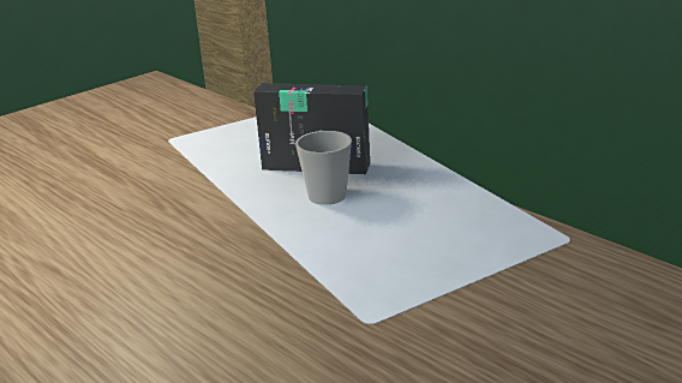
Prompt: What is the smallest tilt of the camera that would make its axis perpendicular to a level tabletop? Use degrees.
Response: 63 degrees

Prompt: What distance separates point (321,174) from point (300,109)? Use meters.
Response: 0.129 meters

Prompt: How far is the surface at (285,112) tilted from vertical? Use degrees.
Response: 0 degrees

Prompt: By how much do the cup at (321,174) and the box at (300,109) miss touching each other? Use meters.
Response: 0.034 meters

